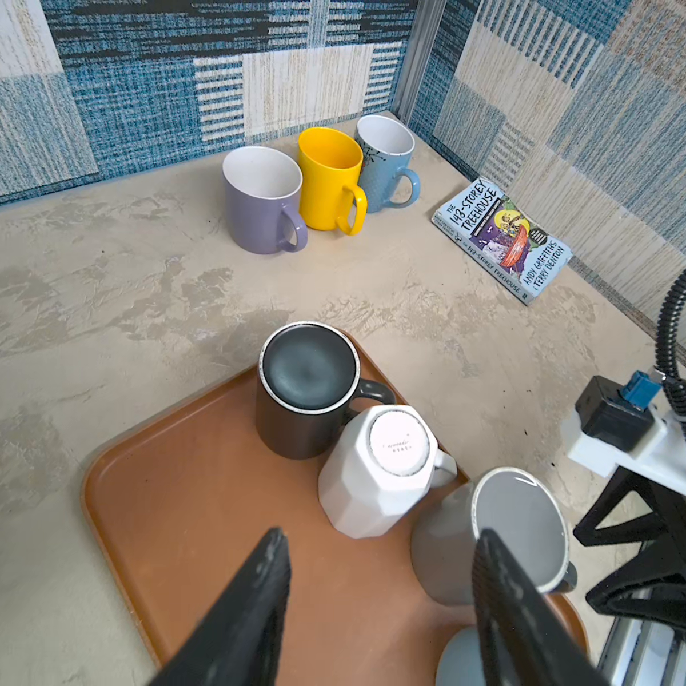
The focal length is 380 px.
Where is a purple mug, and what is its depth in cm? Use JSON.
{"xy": [263, 179], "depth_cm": 47.6}
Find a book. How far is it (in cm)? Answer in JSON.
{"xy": [481, 218], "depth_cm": 61.1}
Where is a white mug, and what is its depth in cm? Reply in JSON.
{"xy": [381, 470], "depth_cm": 26.1}
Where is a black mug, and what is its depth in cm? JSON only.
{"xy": [309, 363], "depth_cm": 30.7}
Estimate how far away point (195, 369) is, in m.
0.381
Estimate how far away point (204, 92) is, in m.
0.525
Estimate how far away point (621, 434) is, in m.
0.226
